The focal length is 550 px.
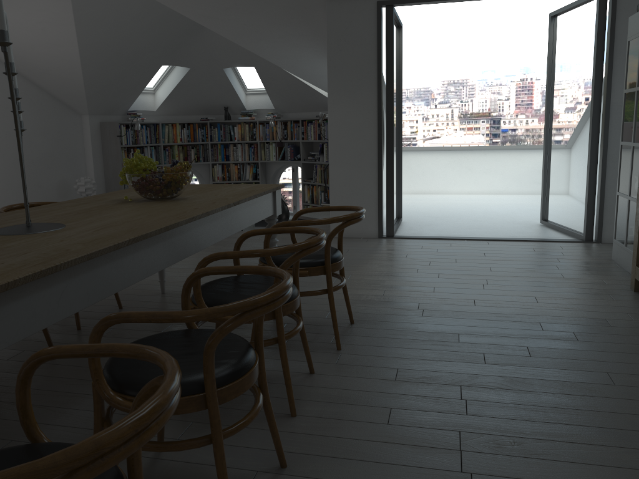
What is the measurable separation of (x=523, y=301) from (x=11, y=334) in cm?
310

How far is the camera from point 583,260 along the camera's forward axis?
15.6 ft

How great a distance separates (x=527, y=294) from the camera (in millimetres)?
3829

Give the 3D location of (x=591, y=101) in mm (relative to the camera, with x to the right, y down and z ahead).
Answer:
(2586, -1149, 5251)

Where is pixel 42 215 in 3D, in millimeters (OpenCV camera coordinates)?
(-1296, -35, 2584)

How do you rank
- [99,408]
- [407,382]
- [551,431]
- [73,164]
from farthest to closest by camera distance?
[73,164]
[407,382]
[551,431]
[99,408]

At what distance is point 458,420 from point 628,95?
674 inches

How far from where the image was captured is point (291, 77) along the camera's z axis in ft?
30.3

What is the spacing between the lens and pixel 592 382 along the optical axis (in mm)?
2520

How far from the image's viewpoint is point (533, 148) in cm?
902

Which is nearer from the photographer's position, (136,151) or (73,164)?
(136,151)

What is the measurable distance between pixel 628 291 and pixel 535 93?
711 inches

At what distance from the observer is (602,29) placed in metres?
5.12

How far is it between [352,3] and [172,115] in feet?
19.0

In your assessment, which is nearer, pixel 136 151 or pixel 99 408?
pixel 99 408

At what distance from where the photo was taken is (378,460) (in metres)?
1.96

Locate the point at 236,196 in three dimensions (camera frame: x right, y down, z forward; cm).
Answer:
(-47, -15, 313)

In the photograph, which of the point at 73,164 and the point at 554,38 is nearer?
the point at 73,164

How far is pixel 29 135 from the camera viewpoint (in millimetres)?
7894

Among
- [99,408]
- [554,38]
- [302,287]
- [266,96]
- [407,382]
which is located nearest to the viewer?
[99,408]

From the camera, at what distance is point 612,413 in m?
2.24

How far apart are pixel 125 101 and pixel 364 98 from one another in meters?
5.26

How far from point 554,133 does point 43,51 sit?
84.8 ft
